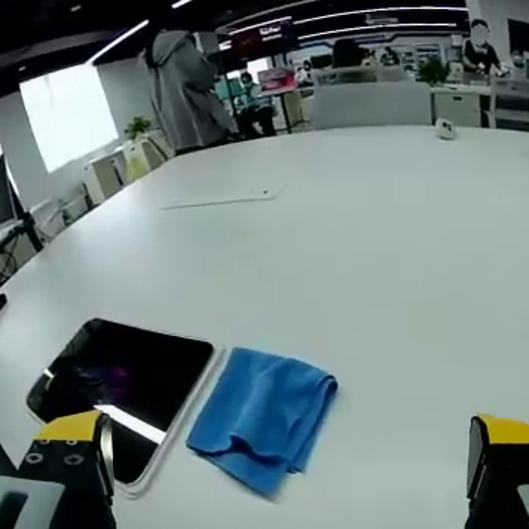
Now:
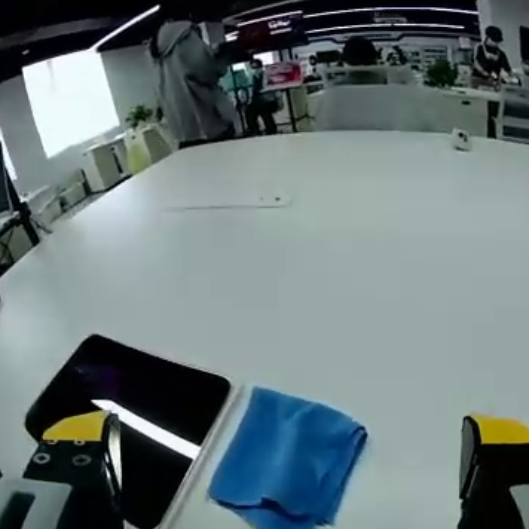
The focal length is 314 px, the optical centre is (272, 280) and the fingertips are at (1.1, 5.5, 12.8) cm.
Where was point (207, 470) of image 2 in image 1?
[187, 423]
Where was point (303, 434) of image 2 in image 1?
[276, 385]
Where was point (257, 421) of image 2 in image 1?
[234, 376]
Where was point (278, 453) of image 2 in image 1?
[251, 402]
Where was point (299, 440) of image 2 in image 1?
[272, 390]
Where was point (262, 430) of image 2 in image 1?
[238, 383]
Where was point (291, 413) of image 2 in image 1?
[265, 368]
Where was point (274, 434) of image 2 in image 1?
[248, 386]
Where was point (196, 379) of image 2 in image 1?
[183, 346]
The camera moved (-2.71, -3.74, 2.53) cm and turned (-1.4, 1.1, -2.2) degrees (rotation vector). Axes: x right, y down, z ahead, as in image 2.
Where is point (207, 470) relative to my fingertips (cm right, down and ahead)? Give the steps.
Match in image 1: (187, 423)
Lens distortion: too large to triangulate
Estimated depth ≈ 20.3 cm
Right of the camera ≈ -5.0 cm
Down from the camera ≈ 14.5 cm
From the fingertips = (right, down, depth) − fingertips = (-5.0, 14.5, 20.3) − (1.1, 5.5, 12.8) = (-6.1, 9.0, 7.5) cm
Would the fingertips close on that exact spot? no
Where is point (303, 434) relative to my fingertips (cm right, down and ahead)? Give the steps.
Match in image 1: (276, 385)
Lens distortion: too large to triangulate
Estimated depth ≈ 20.7 cm
Right of the camera ≈ 2.3 cm
Down from the camera ≈ 11.2 cm
From the fingertips = (right, down, depth) − fingertips = (2.3, 11.2, 20.7) − (1.1, 5.5, 12.8) = (1.2, 5.7, 7.9) cm
Would the fingertips close on that exact spot? no
